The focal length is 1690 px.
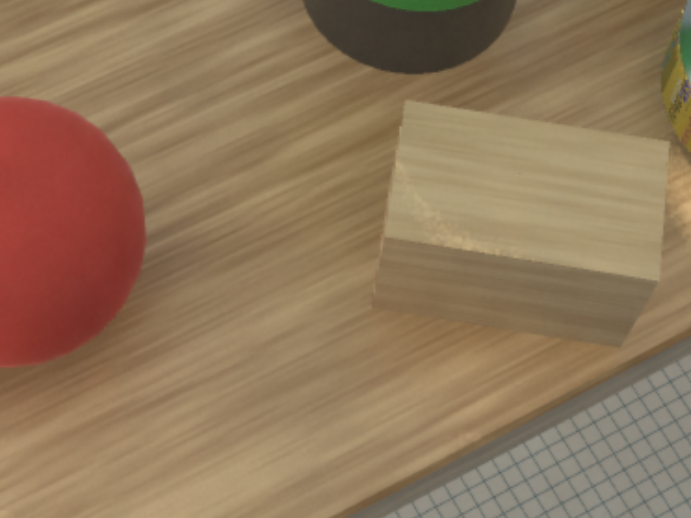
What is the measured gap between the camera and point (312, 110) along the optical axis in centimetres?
56.4

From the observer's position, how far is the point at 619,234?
1.615ft

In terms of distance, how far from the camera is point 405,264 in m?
0.503

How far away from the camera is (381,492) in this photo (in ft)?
1.684

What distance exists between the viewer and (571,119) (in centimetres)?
56.9

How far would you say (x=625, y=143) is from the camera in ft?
1.655

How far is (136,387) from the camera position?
1.710 ft

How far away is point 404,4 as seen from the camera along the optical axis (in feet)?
1.748

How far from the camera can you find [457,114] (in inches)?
19.89
